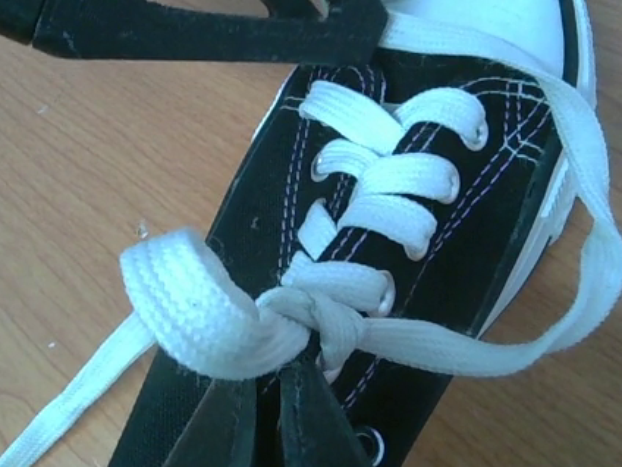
Question: distance point (320,235) and point (145,82)
[inches] Digits only.
Answer: 5.6

Question: What distance separates point (456,9) from point (248,257)? [inches] Digits only.
Answer: 3.4

Question: How far does point (487,151) lie from the point of view of this shot? [inches] Digits only.
Answer: 5.3

Question: Camera-to-point (179,386) range? [inches] Digits only.
Answer: 5.4

Question: What's the distance from my viewpoint to point (320,235)? [inches] Digits only.
Answer: 5.2

Question: distance camera point (456,9)
[inches] Digits only.
Answer: 6.0

Question: is point (248,257) nearer to camera compared to point (145,82)
(yes/no)
Answer: Yes.

Question: Camera-to-point (299,128) range? [inches] Digits only.
Answer: 6.1

